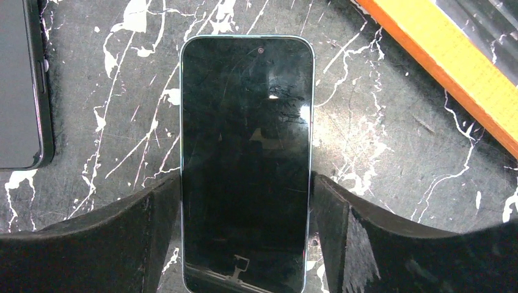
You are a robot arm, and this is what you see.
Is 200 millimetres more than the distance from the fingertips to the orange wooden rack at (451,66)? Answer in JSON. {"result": true}
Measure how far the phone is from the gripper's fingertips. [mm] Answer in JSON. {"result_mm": 20}
